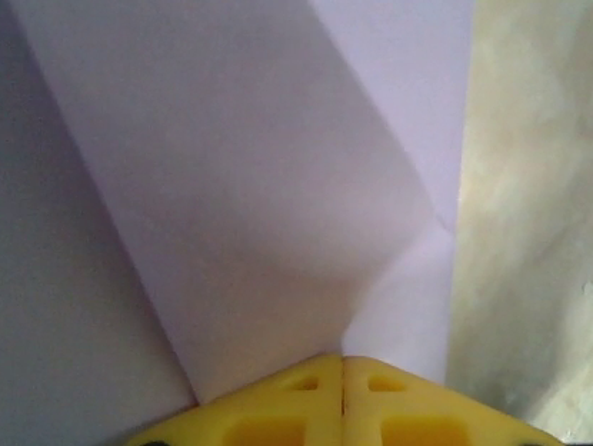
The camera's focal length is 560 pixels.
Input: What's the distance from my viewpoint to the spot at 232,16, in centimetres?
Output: ~6.3 cm.
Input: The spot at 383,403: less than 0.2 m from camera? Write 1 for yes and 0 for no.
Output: 1
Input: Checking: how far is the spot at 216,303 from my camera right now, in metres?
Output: ~0.074 m.
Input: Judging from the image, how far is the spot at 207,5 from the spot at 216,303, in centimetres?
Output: ~3.7 cm.
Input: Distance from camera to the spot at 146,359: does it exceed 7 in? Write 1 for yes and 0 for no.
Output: 0
